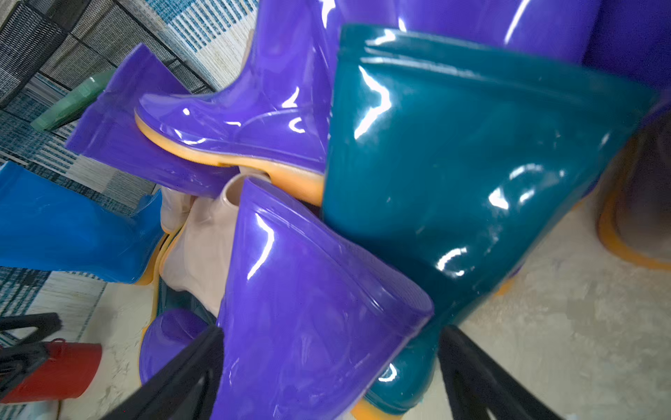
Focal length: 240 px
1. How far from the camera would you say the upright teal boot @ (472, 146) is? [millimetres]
The depth is 130mm.
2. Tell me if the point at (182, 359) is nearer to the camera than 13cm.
Yes
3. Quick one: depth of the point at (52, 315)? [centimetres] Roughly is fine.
Looks like 24cm.
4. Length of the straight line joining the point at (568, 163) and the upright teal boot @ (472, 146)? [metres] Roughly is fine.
Best guess: 0.05m.
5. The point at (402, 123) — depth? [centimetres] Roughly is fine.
About 14cm from the camera.
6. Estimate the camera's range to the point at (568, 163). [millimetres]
Somewhere near 121mm.
